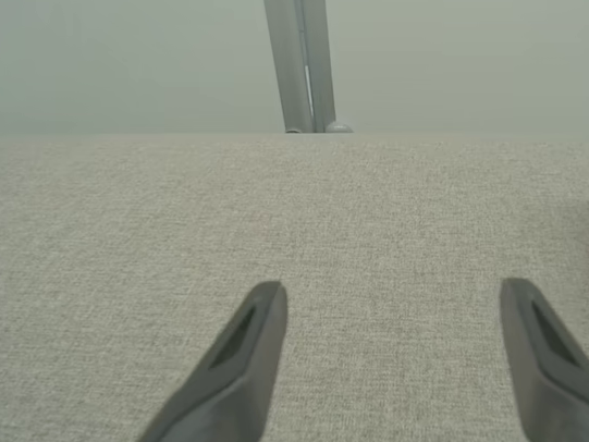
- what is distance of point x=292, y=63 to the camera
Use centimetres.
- 71.6cm
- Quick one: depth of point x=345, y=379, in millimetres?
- 208mm
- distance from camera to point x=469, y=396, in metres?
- 0.193m
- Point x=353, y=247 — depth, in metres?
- 0.278m
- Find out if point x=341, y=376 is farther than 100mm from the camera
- Yes
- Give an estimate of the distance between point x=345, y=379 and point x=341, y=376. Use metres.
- 0.003m
